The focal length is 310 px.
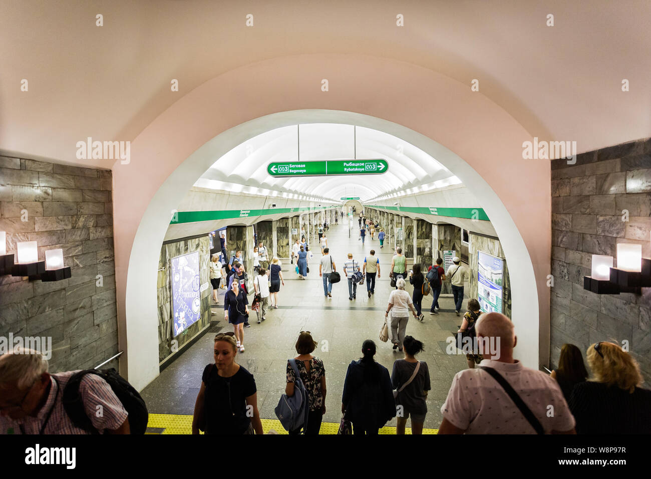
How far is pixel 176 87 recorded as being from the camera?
3.86 meters

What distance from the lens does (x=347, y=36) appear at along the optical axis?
11.1ft

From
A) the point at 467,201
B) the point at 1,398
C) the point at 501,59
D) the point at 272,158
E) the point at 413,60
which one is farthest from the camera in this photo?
the point at 272,158

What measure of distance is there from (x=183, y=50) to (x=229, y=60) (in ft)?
1.74

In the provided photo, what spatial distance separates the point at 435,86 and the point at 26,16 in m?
3.88

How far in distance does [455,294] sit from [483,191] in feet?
15.3

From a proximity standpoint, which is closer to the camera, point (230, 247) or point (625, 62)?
point (625, 62)

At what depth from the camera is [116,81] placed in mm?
3227

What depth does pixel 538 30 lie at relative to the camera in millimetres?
2547

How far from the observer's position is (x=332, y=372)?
4922 millimetres

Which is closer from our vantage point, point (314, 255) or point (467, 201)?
point (467, 201)

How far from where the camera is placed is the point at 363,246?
2270cm

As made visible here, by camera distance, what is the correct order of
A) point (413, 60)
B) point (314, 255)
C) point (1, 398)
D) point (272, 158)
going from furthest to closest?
point (314, 255), point (272, 158), point (413, 60), point (1, 398)

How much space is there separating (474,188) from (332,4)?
2845mm

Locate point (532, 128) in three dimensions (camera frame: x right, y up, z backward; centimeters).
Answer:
(248, 133, -366)

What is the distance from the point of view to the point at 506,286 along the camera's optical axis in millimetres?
6191

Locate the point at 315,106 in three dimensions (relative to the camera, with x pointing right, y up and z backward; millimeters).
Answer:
(-128, 1739, -4008)

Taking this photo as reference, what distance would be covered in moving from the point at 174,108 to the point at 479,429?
4.64 m

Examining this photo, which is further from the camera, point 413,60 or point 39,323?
point 413,60

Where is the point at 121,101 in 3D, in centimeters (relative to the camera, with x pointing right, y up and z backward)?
(-234, 158, -351)

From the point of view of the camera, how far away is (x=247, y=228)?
12594 millimetres

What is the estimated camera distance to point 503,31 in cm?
274
